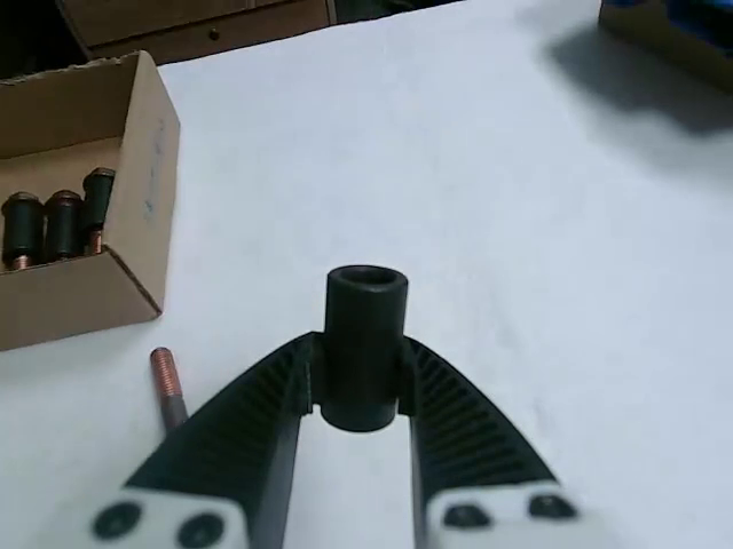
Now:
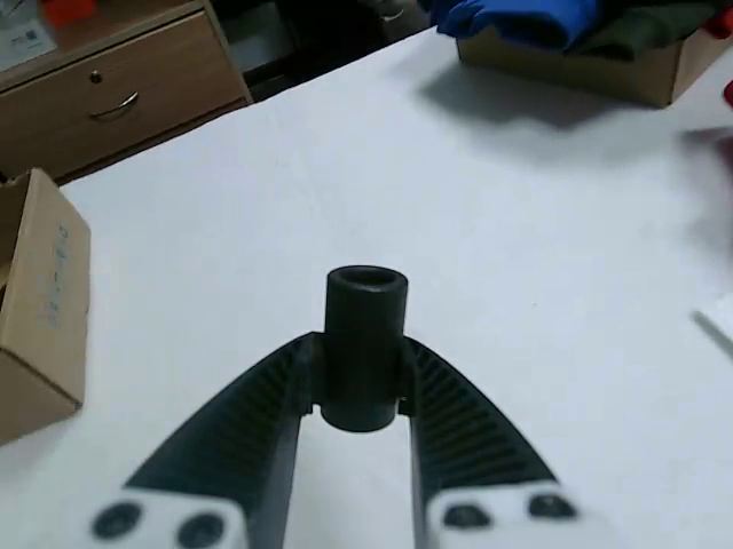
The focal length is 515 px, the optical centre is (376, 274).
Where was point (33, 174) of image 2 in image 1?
[141, 57]
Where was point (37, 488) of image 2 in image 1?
[113, 380]
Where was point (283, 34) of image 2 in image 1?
out of view
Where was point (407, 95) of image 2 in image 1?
[533, 51]
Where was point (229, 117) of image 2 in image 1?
[336, 29]
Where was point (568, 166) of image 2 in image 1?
[694, 181]
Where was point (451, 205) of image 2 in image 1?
[560, 193]
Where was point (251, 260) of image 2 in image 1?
[342, 200]
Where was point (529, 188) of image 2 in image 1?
[647, 195]
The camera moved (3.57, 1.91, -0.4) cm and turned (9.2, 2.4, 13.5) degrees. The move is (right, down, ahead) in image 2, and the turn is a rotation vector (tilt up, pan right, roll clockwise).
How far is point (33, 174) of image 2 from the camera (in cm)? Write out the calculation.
Match in image 1: (141, 57)
Lens distortion: small
With the camera's turn undone = (141, 57) rotated by (-9.2, -2.4, -13.5) degrees = (92, 205)
Shift in x = 92 - 33 = 59 px
Pixels from centre = 92 - 376 = -284 px
Depth = (focal length * move right - pixels from centre * move ahead) / shift = (515 * 3.57 - (-284) * (-0.4)) / 59 = (1838.55 - 113.6) / 59 = 1724.95 / 59 = 29.2 cm
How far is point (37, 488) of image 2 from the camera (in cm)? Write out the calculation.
Match in image 1: (113, 380)
Lens distortion: small
With the camera's turn undone = (113, 380) rotated by (-9.2, -2.4, -13.5) degrees = (114, 540)
Shift in x = 114 - 37 = 77 px
Pixels from centre = 114 - 376 = -262 px
Depth = (focal length * move right - pixels from centre * move ahead) / shift = (515 * 3.57 - (-262) * (-0.4)) / 77 = (1838.55 - 104.8) / 77 = 1733.75 / 77 = 22.5 cm
